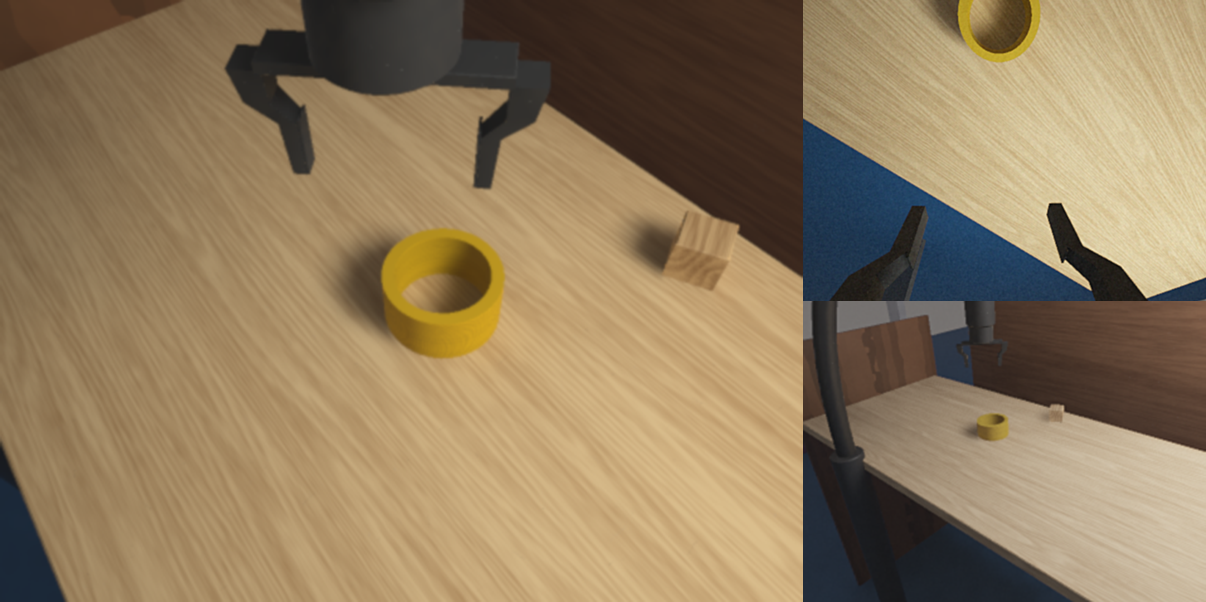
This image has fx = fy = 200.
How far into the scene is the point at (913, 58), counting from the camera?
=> Somewhere near 11.4 inches.
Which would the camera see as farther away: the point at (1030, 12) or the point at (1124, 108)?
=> The point at (1124, 108) is farther.
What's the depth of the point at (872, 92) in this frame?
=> Estimated at 12.3 inches.
